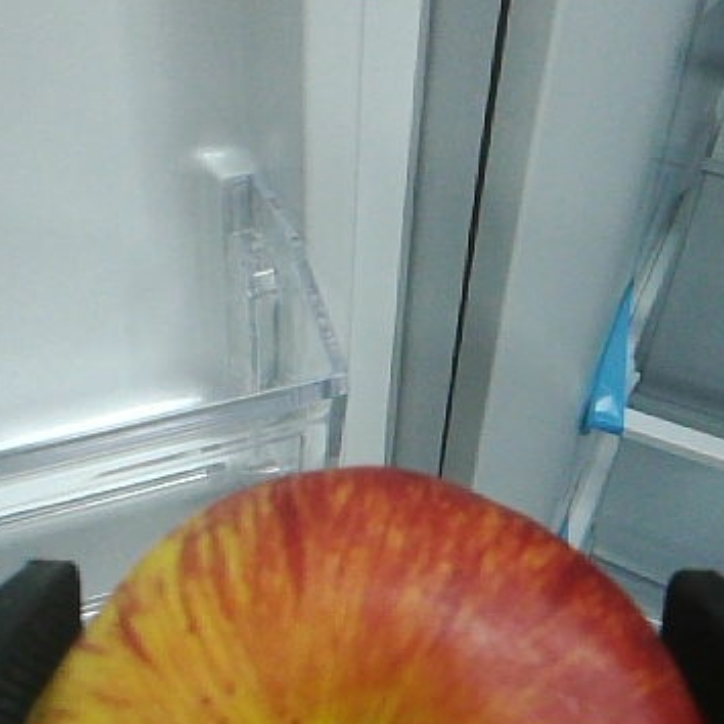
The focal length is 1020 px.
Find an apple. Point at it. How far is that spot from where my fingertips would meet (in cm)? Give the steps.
Where the fingertips would meet: pixel (376, 637), depth ≈ 12.0 cm
Apple: pixel (371, 716), depth ≈ 8.8 cm
Forward = object depth - fingertip depth = 8.8 - 12.0 = -3.2 cm
Right of the fingertips ≈ 0.0 cm
Down from the fingertips ≈ -0.1 cm
Straight-line distance = √(forward² + right² + down²) = √((-3.2)² + 0.0² + (-0.1)²) = 3.2 cm
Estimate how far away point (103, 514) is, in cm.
29.5
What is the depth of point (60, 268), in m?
0.270
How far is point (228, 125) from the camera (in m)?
0.263
